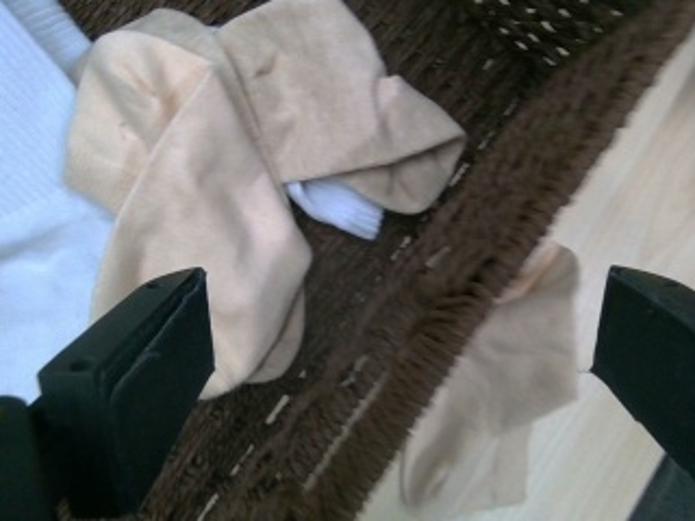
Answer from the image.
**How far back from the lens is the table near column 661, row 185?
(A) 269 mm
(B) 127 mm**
A

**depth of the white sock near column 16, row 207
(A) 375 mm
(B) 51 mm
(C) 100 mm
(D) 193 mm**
D

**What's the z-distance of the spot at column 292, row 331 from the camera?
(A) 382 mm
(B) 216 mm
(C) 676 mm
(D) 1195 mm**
B

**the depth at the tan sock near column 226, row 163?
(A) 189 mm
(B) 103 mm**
A

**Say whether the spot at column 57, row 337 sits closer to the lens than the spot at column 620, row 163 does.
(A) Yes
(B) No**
A

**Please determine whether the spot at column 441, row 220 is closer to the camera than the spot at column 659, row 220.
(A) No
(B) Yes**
B

